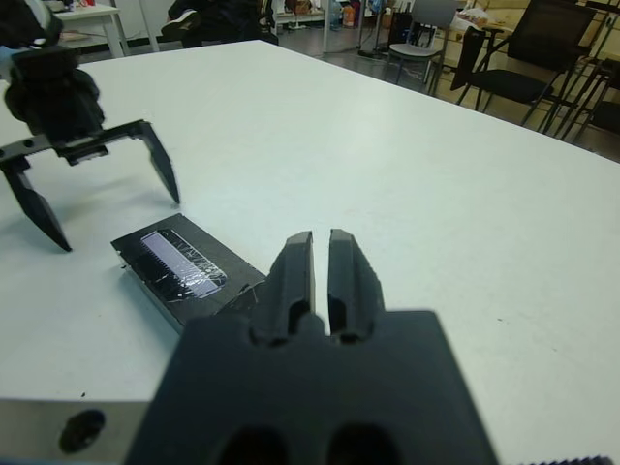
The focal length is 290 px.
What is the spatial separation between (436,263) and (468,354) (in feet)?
0.27

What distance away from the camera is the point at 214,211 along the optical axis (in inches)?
11.02

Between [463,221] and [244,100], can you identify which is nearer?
[463,221]

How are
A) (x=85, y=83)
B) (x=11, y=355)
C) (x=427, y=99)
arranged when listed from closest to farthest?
(x=11, y=355), (x=85, y=83), (x=427, y=99)

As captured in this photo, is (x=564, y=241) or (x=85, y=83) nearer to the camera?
(x=85, y=83)

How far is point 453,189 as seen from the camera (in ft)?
1.09

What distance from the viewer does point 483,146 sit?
0.42m

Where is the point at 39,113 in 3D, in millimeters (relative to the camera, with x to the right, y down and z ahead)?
(-203, -97, 201)

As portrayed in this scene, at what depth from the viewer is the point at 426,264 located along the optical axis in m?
0.25

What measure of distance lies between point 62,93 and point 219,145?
17.9cm

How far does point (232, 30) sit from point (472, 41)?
1581mm

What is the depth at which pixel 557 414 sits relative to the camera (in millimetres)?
169

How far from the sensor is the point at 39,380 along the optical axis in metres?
0.16

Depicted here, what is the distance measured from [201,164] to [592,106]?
2.32 meters

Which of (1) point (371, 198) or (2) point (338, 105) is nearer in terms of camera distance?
(1) point (371, 198)

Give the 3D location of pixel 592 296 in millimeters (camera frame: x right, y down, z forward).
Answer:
(224, 40, 232)

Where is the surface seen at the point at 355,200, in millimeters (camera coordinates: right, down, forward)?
(38, -52, 307)

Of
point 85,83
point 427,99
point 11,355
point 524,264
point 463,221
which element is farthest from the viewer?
point 427,99

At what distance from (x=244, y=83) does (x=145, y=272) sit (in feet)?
1.61

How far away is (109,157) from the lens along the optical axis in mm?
337

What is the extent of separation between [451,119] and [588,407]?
444mm

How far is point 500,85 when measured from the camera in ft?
5.66

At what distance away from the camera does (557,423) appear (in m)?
0.17
